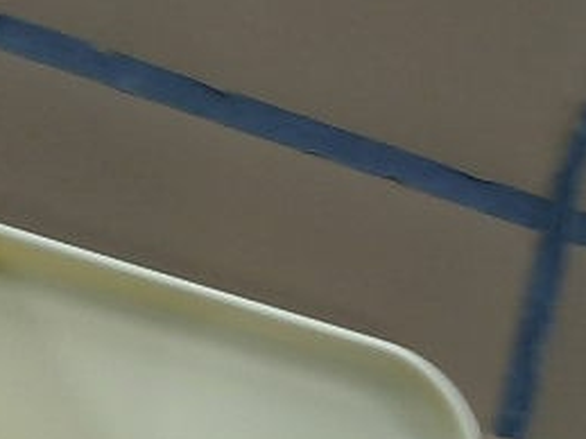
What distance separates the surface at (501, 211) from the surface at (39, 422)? 13.6cm
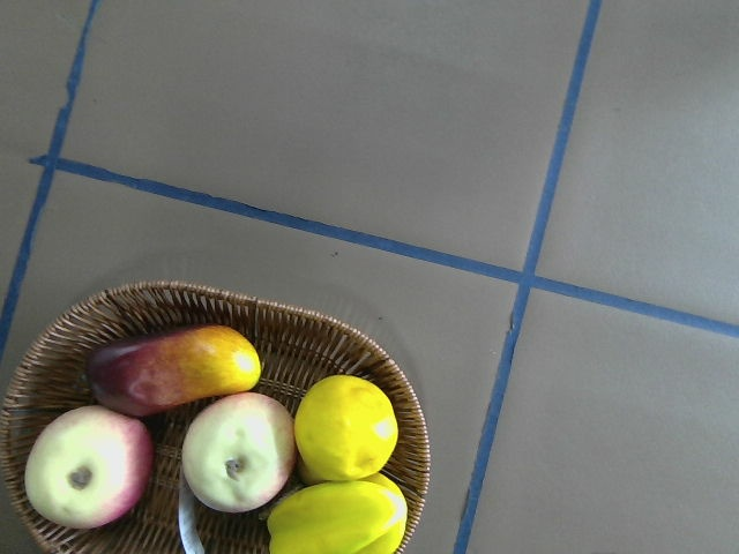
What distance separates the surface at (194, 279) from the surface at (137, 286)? 5.5cm
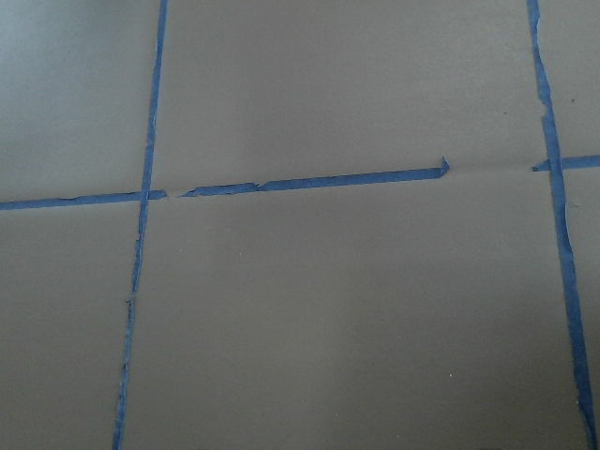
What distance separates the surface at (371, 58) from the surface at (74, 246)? 37.3cm
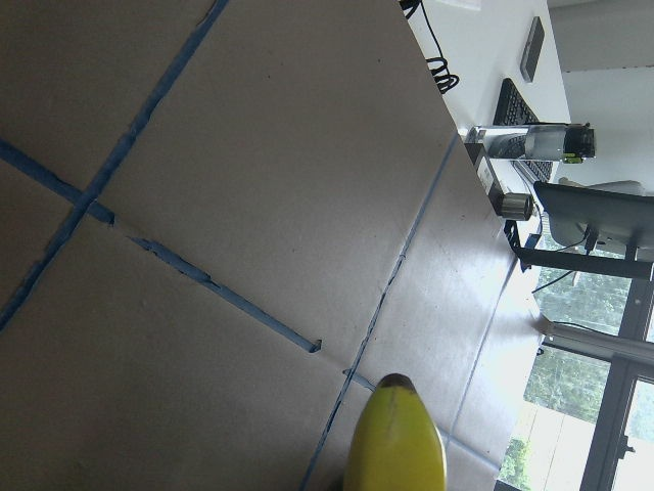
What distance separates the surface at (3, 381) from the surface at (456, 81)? 72.0cm
